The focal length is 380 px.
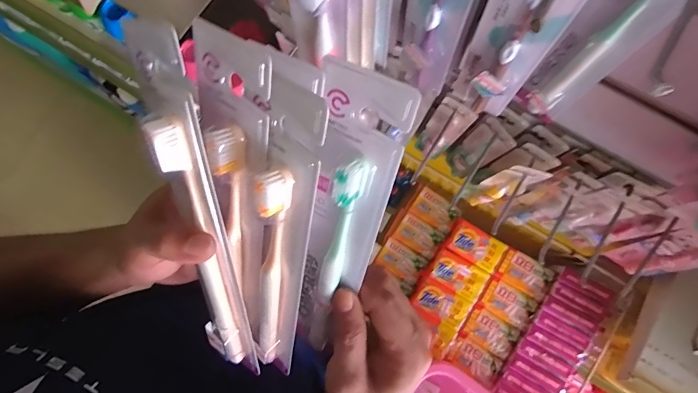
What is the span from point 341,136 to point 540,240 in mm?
766

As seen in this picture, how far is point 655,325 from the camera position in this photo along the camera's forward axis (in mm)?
598

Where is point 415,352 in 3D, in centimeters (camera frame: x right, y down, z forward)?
(4.3, 10.0, 24.6)

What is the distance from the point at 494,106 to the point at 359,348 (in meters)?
0.26

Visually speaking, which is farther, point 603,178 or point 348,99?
point 603,178

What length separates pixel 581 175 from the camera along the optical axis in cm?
46.6

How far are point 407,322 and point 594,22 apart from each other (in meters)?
0.25

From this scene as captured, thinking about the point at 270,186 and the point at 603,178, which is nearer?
the point at 270,186

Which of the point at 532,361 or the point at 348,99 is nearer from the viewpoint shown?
the point at 348,99

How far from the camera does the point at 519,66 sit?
0.977 feet

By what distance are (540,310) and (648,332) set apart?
0.21m

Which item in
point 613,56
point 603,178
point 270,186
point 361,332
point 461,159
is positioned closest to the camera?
point 270,186

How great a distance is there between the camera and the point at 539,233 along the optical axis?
83.4 cm

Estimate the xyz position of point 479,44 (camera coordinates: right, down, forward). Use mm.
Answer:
(104, -121, 304)

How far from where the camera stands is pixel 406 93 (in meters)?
0.17

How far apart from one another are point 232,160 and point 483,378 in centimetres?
78.3

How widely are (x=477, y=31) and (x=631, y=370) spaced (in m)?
0.60

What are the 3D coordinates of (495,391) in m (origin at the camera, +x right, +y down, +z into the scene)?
(0.299, 0.398, 0.785)

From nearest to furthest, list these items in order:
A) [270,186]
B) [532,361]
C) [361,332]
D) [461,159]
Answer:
[270,186] → [361,332] → [461,159] → [532,361]

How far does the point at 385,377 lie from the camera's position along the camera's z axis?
0.25m

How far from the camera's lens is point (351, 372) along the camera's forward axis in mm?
248

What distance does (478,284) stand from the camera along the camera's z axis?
0.81 metres

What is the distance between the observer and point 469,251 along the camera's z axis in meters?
0.82
